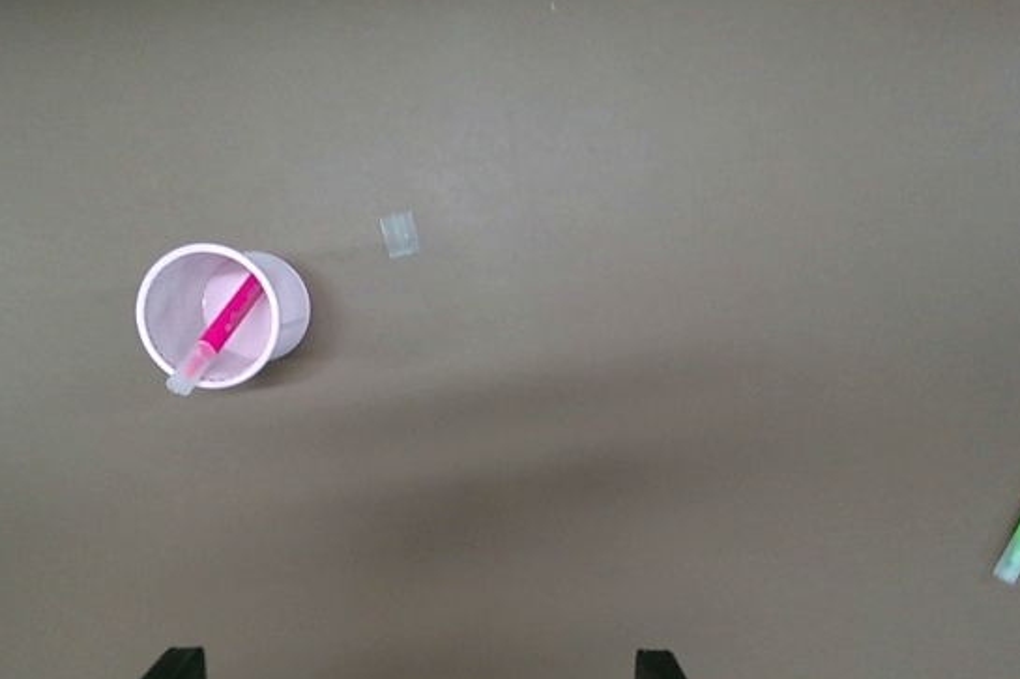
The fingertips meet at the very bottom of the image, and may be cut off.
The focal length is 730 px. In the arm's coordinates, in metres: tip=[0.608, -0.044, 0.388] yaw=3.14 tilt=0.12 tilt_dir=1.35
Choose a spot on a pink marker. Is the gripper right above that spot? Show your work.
Pink marker: at (212, 341)
Where the gripper would land: (469, 370)
Gap right in the picture ≈ -0.158 m
Gap up in the picture ≈ 0.037 m
Picture right, in the arm's axes = (cos(yaw), sin(yaw)) = (cos(3.14), sin(3.14)) = (-1.000, 0.002)
Picture up, in the arm's axes = (-sin(yaw), cos(yaw)) = (-0.002, -1.000)
Move = gap right × picture right + gap up × picture up = -0.158 × (-1.000, 0.002) + 0.037 × (-0.002, -1.000) = (0.158, -0.037) m
New position = tip + move = (0.608, -0.044) + (0.158, -0.037) = (0.766, -0.081) m
Length of the move = √(0.158² + (-0.037)²) = 0.162 m
Lined up (within 0.02 m)? 0.162 ≥ 0.02, so no
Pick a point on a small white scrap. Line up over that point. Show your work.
Small white scrap: at (399, 232)
Where the gripper would land: (469, 370)
Gap right in the picture ≈ -0.048 m
Gap up in the picture ≈ 0.102 m
Picture right, in the arm's axes = (cos(yaw), sin(yaw)) = (cos(3.14), sin(3.14)) = (-1.000, 0.002)
Picture up, in the arm's axes = (-sin(yaw), cos(yaw)) = (-0.002, -1.000)
Move = gap right × picture right + gap up × picture up = -0.048 × (-1.000, 0.002) + 0.102 × (-0.002, -1.000) = (0.048, -0.102) m
New position = tip + move = (0.608, -0.044) + (0.048, -0.102) = (0.656, -0.146) m
Length of the move = √(0.048² + (-0.102)²) = 0.113 m
Already lined up (within 0.02 m)? 0.113 ≥ 0.02, so no
